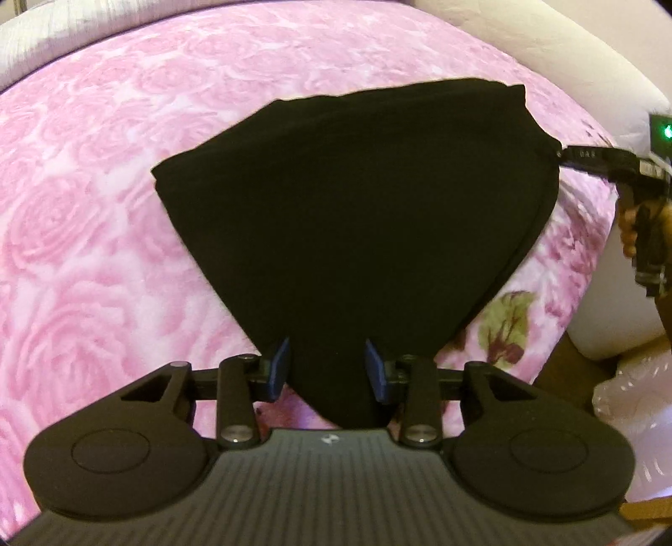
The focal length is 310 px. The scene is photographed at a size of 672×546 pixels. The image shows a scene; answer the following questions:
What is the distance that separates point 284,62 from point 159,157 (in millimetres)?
246

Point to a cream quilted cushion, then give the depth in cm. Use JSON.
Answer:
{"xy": [524, 45], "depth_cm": 62.3}

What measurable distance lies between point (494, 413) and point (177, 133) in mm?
321

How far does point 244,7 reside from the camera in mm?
534

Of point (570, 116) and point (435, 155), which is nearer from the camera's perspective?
point (435, 155)

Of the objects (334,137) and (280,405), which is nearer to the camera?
(280,405)

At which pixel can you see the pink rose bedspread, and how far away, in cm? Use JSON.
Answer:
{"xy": [84, 209], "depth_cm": 19.7}

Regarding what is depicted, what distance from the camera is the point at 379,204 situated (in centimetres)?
21.1

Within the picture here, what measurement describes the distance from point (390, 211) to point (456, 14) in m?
1.036

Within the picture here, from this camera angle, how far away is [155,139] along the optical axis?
253mm

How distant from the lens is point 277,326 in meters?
0.161

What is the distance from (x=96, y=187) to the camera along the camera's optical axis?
212mm

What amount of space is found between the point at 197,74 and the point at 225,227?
29.3 cm

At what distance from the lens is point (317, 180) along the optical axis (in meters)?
0.211

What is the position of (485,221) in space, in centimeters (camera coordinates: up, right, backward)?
(3.8, 12.0, -22.2)

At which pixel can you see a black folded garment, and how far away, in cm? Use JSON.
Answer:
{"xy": [348, 209], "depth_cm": 20.4}

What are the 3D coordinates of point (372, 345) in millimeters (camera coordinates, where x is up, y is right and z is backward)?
(-34, 18, -135)

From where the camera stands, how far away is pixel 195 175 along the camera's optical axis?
19.8 centimetres

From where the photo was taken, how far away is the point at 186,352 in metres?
0.156

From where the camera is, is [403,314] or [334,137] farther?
[334,137]
